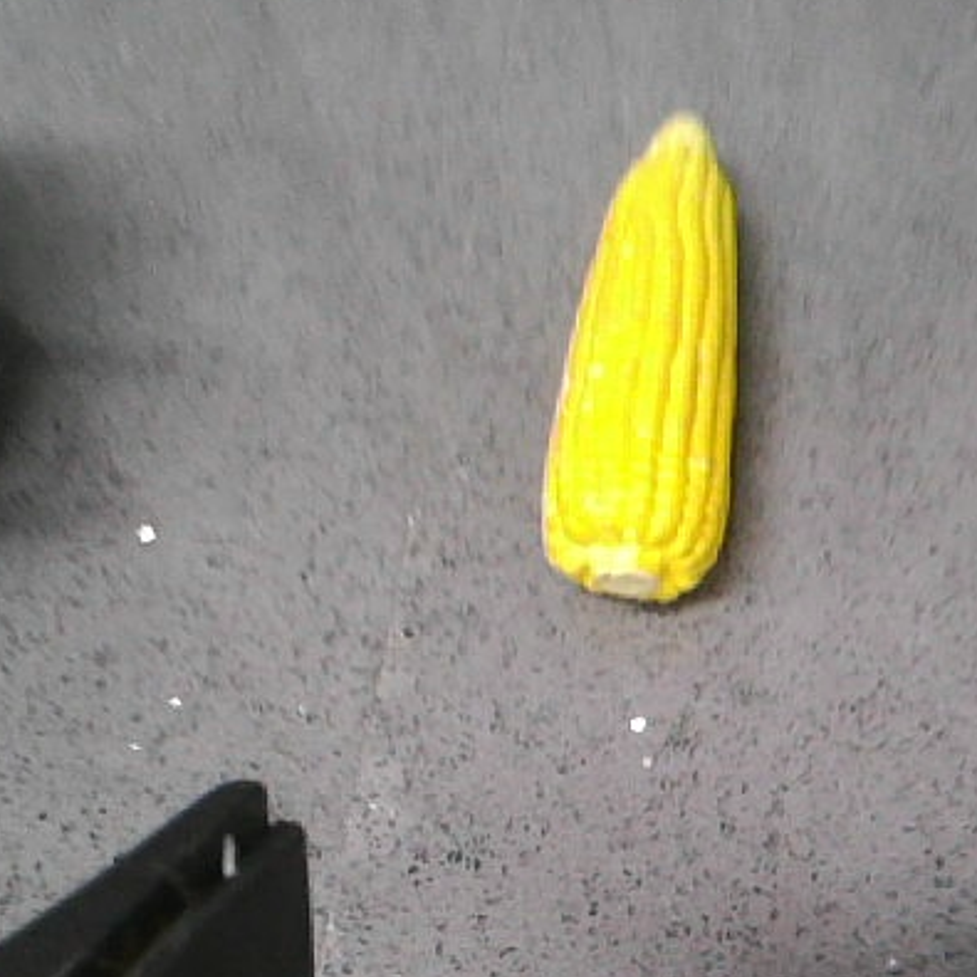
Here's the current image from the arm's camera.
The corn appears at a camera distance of 327 mm.
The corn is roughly 48 mm across.
